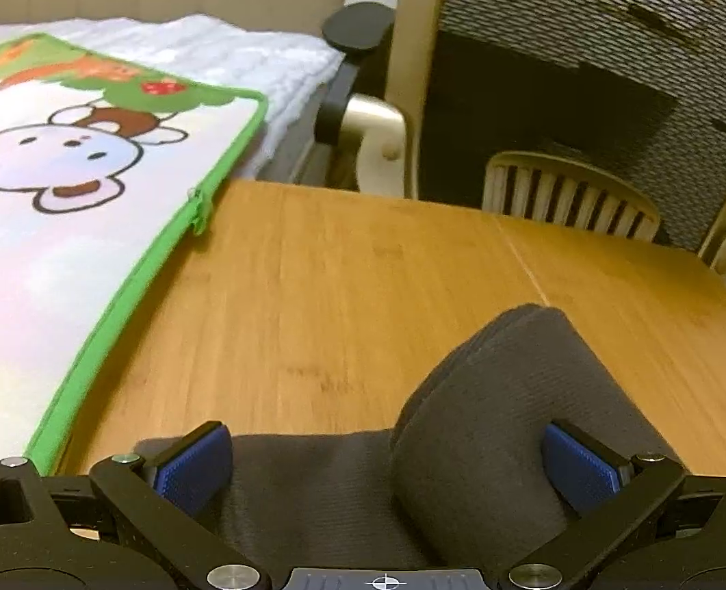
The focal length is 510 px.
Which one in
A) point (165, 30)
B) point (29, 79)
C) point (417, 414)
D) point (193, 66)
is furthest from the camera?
point (165, 30)

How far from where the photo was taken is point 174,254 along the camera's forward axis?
292 millimetres

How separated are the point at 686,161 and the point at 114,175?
52.4 cm

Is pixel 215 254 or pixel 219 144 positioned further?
pixel 219 144

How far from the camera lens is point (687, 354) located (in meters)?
0.315

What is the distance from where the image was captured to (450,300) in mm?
309

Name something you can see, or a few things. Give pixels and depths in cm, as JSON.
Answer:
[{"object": "wooden worktop", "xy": [355, 298], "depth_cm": 29.2}]

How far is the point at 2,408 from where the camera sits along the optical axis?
16.0cm

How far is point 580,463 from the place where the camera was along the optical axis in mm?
107

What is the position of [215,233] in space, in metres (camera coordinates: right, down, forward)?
(-0.095, -0.040, 0.320)

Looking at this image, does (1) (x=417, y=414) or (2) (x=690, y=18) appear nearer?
(1) (x=417, y=414)

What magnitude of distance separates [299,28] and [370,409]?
1.074 meters

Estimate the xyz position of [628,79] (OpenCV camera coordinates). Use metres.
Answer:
(0.248, -0.206, 0.405)

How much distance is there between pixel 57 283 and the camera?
220mm

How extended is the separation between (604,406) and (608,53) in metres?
0.400

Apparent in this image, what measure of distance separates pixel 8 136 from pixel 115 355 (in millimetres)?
302

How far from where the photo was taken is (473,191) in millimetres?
510

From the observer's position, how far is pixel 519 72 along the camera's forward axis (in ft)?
1.435
